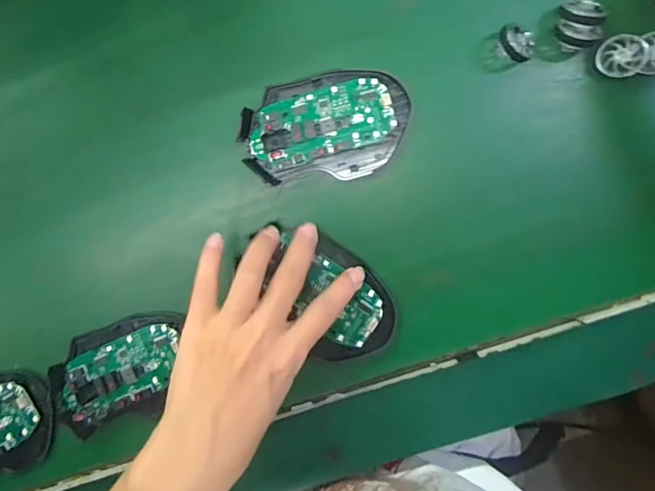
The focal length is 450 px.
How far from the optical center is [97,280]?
4.033ft

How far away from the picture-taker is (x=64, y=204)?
3.222 feet

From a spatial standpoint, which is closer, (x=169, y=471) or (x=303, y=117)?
(x=169, y=471)

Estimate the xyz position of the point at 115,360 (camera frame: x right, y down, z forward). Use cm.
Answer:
(-16.0, 8.5, 32.9)

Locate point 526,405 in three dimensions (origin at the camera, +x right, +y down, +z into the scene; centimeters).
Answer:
(12.9, 10.4, 33.8)

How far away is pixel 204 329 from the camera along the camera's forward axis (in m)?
0.27

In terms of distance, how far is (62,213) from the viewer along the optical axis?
40.48 inches

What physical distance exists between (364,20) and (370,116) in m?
0.09

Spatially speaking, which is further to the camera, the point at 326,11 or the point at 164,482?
the point at 326,11

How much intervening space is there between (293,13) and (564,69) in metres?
0.20

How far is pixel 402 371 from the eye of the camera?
0.34m

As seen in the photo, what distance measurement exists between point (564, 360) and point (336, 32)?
0.931ft

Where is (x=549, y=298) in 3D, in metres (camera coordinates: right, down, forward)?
(0.156, 0.035, 0.357)

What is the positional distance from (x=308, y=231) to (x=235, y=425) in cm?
12.5

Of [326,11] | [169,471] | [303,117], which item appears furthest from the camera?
[326,11]

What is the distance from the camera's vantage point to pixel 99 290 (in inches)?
49.04

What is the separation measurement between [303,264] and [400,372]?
0.12 meters

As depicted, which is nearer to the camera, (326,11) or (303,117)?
(303,117)

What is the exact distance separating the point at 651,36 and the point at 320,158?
218 mm

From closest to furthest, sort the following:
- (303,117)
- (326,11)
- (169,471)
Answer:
1. (169,471)
2. (303,117)
3. (326,11)

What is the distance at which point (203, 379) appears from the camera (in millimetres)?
255

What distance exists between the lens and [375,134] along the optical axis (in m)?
0.31

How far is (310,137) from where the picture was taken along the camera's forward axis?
12.03 inches
